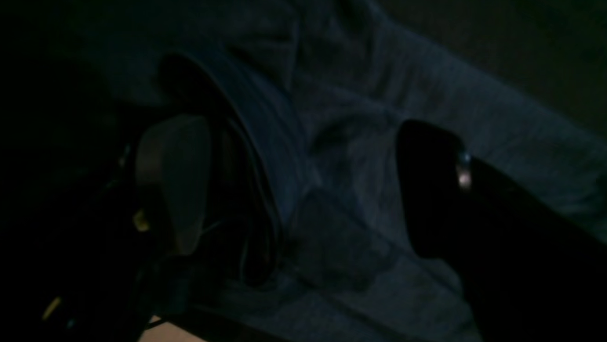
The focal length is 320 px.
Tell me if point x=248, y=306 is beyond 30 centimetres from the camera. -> no
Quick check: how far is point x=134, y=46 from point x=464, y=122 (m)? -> ~0.176 metres
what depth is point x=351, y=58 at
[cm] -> Point x=351, y=58 sits about 16.3 centimetres away.
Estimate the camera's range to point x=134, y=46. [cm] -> About 15.4 centimetres from the camera.
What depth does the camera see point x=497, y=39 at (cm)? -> About 16.8 centimetres.
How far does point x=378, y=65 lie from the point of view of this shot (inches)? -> 6.5 inches.
